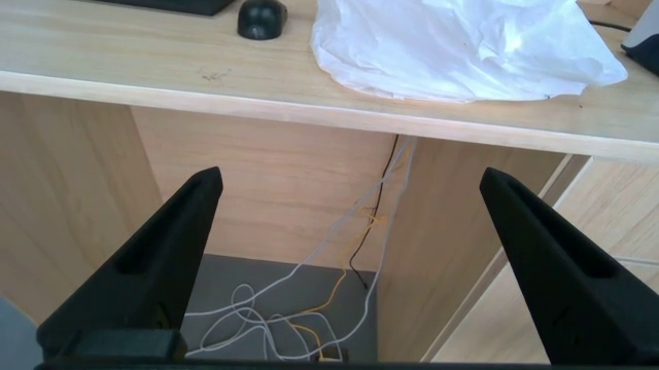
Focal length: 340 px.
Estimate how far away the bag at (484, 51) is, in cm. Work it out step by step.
True span ≈ 23.4 cm
Edges: (313, 51), (611, 51)
Apparent span = 611 - 313 = 298 px
Depth = focal length · true span / apparent span = 340 · 23.4 / 298 = 26.7 cm
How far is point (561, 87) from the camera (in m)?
0.273
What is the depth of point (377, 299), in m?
1.134
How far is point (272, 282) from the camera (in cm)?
118.5
